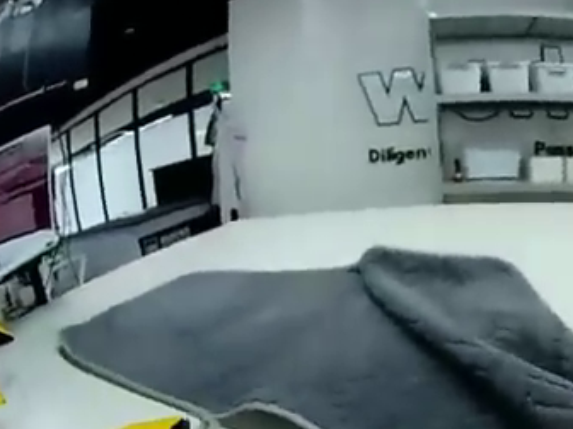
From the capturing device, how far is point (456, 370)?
22.1 centimetres

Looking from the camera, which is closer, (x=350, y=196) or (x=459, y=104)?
(x=459, y=104)

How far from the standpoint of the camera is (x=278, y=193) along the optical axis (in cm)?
301.3

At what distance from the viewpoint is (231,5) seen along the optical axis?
9.519 ft

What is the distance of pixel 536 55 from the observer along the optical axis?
205.9 centimetres

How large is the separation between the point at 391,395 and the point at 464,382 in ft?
0.178

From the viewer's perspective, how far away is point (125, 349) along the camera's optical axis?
382 mm

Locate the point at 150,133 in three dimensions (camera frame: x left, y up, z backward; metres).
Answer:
(1.839, 1.089, -4.488)

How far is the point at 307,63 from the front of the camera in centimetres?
272.9

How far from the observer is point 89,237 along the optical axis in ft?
8.315

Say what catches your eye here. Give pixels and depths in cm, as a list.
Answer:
- towel (364, 360): 28.2 cm

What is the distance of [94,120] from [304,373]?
596.5cm

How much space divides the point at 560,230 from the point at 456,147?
6.849 ft

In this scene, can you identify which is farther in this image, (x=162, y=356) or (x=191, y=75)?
(x=191, y=75)

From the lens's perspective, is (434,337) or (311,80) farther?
(311,80)

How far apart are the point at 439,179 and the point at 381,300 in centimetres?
247.3

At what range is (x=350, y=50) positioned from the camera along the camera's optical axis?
2.718 m

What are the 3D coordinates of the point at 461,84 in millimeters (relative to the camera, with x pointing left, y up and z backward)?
(-1053, 877, -2014)
